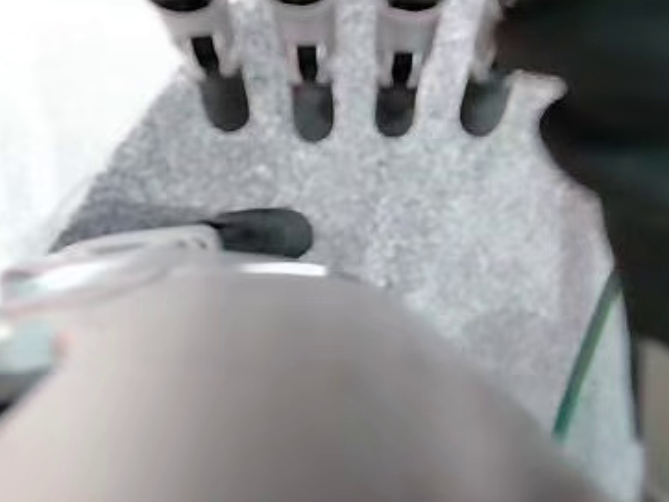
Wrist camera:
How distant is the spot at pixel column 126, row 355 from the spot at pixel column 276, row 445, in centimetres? ~6.0cm.
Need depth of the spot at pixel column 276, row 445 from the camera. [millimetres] ~128mm.
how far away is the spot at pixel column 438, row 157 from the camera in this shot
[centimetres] ~69.2cm.
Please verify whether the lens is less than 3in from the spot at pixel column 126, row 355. No.
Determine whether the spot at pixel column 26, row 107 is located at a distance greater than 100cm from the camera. No.
